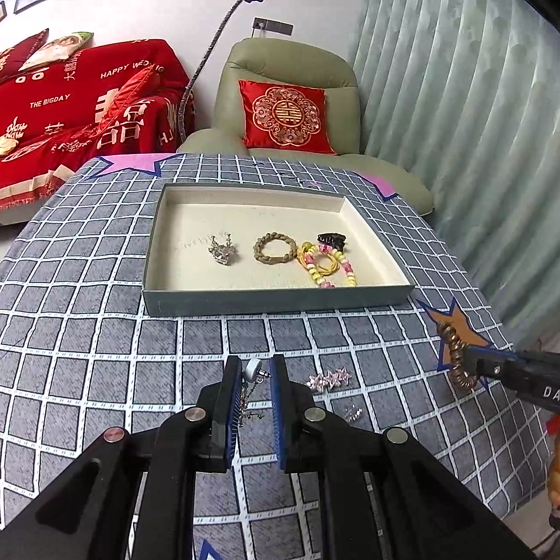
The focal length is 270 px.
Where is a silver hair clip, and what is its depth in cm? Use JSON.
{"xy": [221, 253], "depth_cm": 28.9}
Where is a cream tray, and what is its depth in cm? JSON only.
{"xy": [185, 282], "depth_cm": 26.3}
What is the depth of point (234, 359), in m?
0.111
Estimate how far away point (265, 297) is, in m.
0.235
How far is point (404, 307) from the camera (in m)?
0.296
